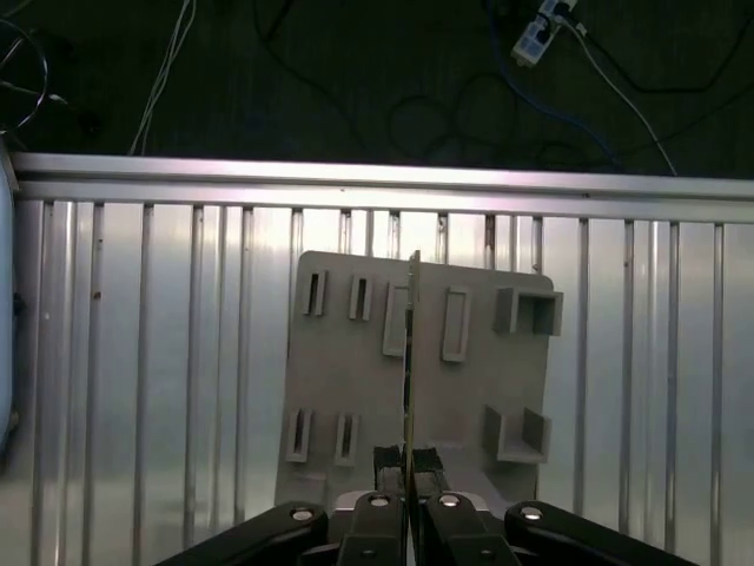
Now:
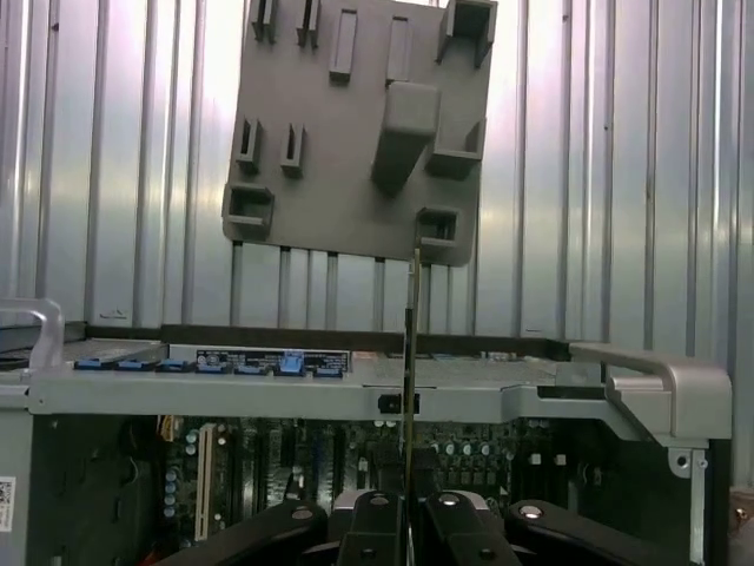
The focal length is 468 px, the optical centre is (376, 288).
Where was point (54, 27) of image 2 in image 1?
[96, 307]
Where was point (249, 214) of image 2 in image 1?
hidden
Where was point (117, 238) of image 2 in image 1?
[165, 530]
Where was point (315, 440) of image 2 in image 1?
out of view
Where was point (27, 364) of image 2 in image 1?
out of view
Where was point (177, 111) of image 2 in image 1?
[223, 394]
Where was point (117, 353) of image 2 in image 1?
out of view
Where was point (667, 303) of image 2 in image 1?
out of view
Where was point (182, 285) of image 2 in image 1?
out of view
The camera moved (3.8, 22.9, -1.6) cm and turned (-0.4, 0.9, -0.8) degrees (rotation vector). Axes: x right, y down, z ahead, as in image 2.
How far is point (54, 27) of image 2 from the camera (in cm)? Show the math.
Same point in image 1: (96, 307)
Lens distortion: small
Corrected for the turn = (96, 307) rotated by (0.4, -0.9, 0.8) degrees = (86, 300)
Shift in y = 300 - 27 = 273 px
Pixels from centre = 300 - 288 = 12 px
Depth = (focal length × move down - pixels from centre × move ahead) / shift = (468 × 22.9 - 12 × (-1.6)) / 273 = (10717.2 - (-19.2)) / 273 = 10736.4 / 273 = 39.3 cm
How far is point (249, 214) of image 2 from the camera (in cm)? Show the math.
Same point in image 1: hidden, so can't triangulate
Depth ≈ 36.3 cm
